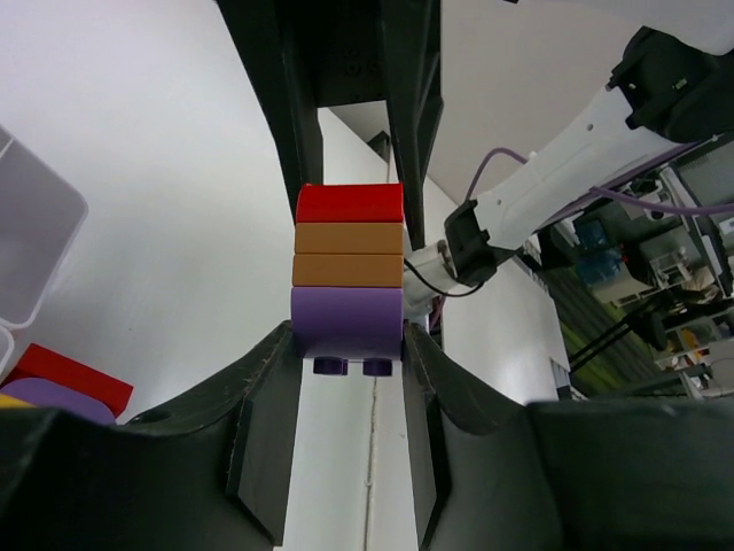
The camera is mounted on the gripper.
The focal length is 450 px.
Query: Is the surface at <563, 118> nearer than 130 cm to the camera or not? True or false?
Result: true
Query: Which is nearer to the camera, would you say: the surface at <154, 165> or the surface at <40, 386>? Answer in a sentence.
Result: The surface at <40, 386> is the nearer one.
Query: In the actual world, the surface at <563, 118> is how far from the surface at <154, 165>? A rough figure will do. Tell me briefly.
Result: About 64 cm, straight-line.
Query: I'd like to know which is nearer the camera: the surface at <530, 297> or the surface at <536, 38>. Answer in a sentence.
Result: The surface at <536, 38> is nearer.
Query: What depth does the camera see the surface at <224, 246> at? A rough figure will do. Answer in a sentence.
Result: The camera is 43 cm from the surface at <224, 246>.
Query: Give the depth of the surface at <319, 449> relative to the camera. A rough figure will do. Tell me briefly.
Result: Somewhere near 41 cm.
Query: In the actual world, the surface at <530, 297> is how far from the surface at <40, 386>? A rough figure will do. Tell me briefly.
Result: About 95 cm apart.
